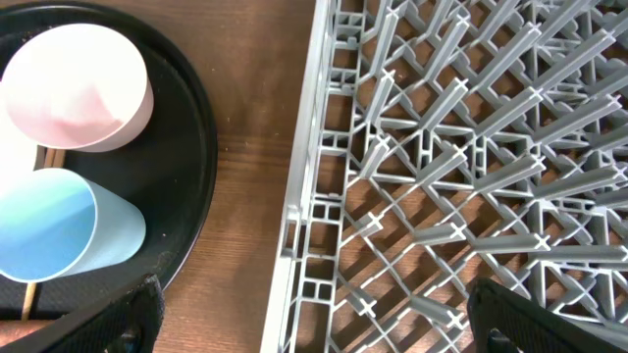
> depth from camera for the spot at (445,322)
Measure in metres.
0.190
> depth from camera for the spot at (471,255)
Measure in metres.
0.273
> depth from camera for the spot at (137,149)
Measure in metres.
0.318
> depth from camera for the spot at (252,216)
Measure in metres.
0.302
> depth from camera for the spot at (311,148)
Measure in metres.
0.249
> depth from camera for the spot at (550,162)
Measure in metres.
0.306
